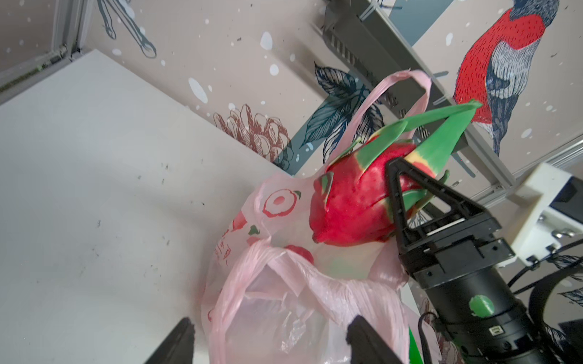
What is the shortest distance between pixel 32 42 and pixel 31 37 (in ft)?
0.047

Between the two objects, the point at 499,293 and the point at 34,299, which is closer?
the point at 499,293

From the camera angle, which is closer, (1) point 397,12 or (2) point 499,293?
(2) point 499,293

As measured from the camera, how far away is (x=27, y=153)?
12.20 inches

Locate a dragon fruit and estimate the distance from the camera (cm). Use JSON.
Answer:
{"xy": [348, 206], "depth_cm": 24.0}

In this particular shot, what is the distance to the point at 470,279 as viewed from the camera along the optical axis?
0.650ft

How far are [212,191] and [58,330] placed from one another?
0.312 meters

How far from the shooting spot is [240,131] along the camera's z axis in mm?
691

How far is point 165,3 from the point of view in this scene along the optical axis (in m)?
0.495

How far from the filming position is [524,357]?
183 millimetres

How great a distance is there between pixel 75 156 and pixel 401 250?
462 millimetres

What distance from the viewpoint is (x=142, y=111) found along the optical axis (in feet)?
1.649

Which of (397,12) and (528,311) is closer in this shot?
(528,311)

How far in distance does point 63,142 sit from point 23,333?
0.257m

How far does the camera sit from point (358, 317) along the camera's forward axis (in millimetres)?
91

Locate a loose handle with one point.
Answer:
[216,351]

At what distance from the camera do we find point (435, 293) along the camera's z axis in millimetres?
211

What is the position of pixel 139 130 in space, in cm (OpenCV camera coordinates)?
(-30.9, -9.8, 46.8)

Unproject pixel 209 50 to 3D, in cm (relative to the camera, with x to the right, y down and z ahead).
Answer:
(-19.3, -28.7, 56.0)
